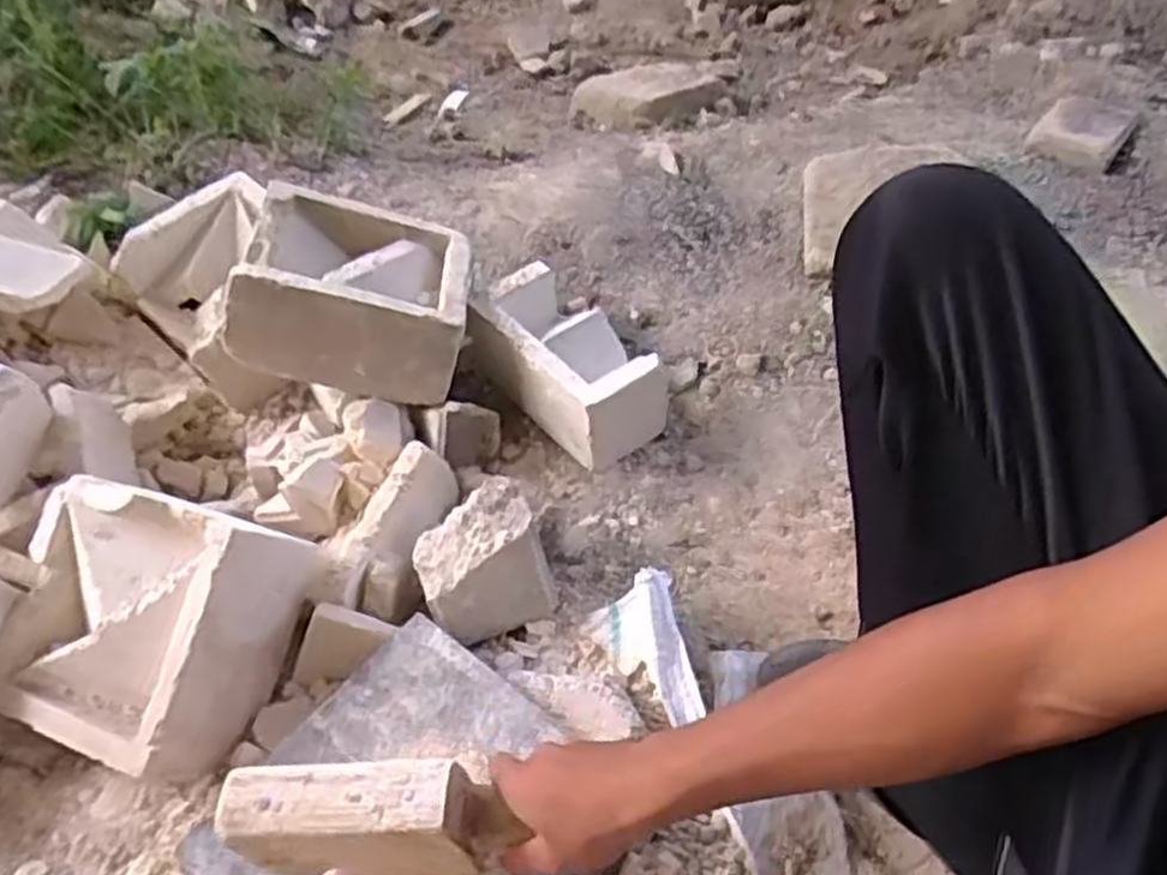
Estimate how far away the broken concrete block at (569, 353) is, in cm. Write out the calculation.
Edges: (488, 289), (650, 442)
Actual span ≈ 23.0 cm
Span in the image = √((650 - 488)² + (442 - 289)²) = 223 px
Focal length ≈ 910 px
Depth = focal length · actual span / span in the image = 910 · 23.0 / 223 = 93.9 cm
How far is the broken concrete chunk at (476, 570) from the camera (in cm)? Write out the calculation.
Edges: (488, 477), (537, 621)
Actual span ≈ 13.4 cm
Span in the image = √((537 - 488)² + (621 - 477)²) = 152 px
Depth = focal length · actual span / span in the image = 910 · 13.4 / 152 = 80.2 cm
